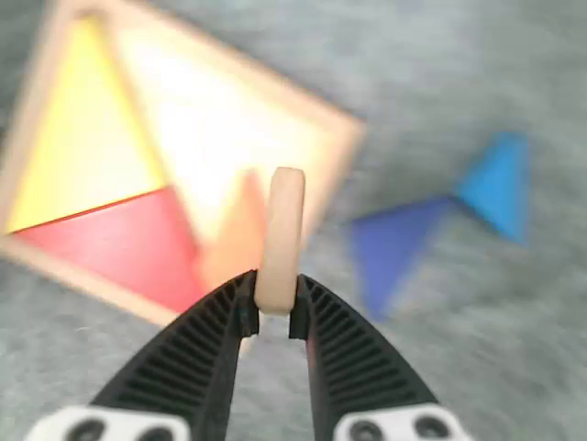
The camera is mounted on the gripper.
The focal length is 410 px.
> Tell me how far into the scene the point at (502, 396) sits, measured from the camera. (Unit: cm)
~21.0cm
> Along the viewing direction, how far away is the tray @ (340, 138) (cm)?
~17.2cm
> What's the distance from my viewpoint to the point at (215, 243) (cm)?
~17.6cm
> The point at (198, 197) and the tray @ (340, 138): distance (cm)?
~6.6cm
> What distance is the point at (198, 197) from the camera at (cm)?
~17.8cm
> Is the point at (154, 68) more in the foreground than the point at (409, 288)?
yes
